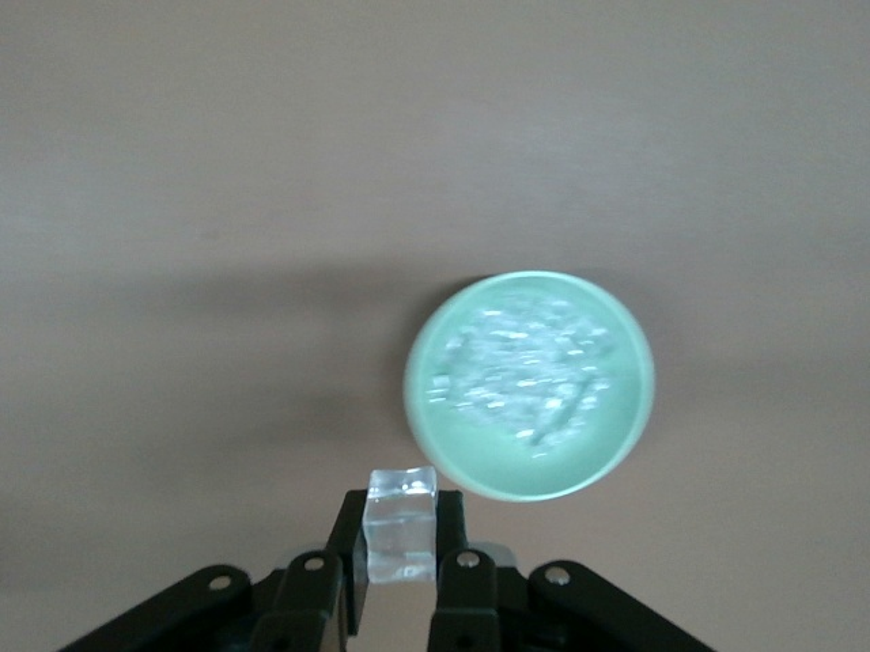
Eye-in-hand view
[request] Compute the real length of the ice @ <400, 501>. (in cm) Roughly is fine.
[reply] I'd put the ice @ <400, 501> at 3 cm.
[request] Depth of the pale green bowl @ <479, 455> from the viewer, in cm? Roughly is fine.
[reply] It's 32 cm away.
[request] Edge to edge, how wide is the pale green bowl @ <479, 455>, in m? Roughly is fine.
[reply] My estimate is 0.14 m.
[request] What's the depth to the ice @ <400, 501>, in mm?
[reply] Approximately 144 mm.
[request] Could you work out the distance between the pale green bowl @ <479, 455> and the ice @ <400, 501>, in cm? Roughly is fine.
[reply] Looks like 18 cm.
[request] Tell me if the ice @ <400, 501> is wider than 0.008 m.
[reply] Yep.
